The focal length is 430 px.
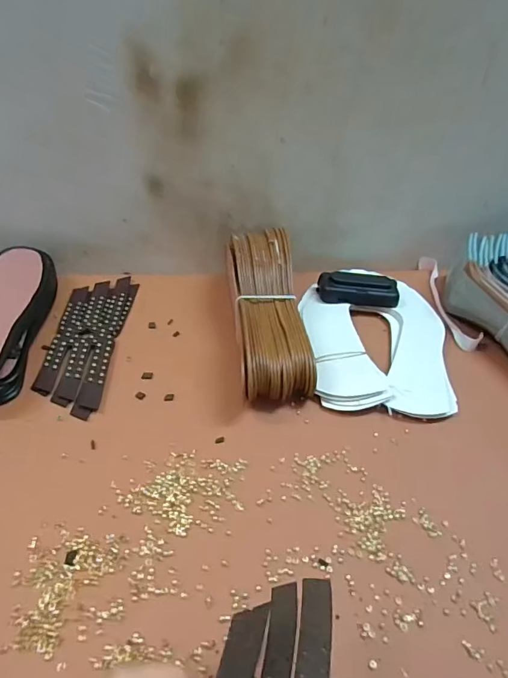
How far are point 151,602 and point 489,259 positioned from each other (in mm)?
543

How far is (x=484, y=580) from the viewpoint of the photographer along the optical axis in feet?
1.148

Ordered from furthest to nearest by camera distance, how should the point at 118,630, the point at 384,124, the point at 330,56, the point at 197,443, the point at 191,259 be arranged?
the point at 191,259 > the point at 384,124 > the point at 330,56 > the point at 197,443 > the point at 118,630

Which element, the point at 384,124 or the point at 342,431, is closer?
the point at 342,431

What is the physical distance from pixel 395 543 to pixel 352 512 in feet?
0.137

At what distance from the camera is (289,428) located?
44.4 centimetres

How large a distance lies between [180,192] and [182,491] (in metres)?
0.363

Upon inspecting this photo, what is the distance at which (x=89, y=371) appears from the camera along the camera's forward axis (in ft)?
1.536

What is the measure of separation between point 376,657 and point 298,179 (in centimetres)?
50.8

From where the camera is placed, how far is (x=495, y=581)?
349mm

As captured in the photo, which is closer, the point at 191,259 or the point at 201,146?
the point at 201,146

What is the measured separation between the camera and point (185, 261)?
61.1 centimetres

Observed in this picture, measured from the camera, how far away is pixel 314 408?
1.528 ft

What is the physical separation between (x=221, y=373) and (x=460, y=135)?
0.440 meters

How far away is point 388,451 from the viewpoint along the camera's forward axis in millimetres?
431

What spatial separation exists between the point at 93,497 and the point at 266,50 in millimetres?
482

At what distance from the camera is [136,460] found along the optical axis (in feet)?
1.326

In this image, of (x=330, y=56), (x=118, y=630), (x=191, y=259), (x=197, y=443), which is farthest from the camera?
(x=191, y=259)

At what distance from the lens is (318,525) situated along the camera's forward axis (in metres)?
0.373

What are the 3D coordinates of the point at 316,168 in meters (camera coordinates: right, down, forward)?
(0.081, -0.221, 0.559)

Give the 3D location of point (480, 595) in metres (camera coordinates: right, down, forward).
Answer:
(0.179, 0.203, 0.340)

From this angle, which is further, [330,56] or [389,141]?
[389,141]

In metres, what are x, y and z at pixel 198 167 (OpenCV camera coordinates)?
(-0.068, -0.212, 0.531)
